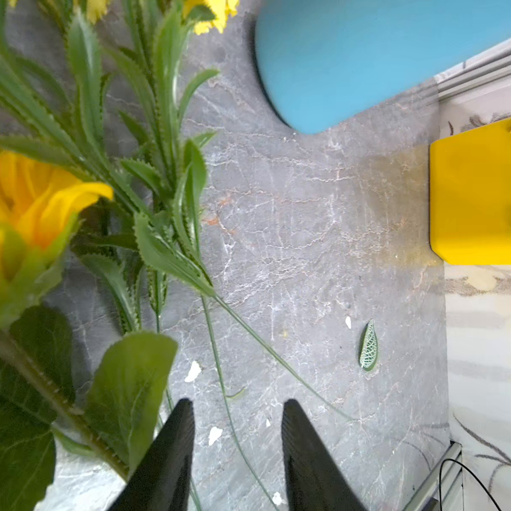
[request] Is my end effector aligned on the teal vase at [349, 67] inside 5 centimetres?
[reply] No
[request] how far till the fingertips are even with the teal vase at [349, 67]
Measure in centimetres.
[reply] ~14.1 centimetres
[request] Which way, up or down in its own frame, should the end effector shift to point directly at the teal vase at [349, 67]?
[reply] Up
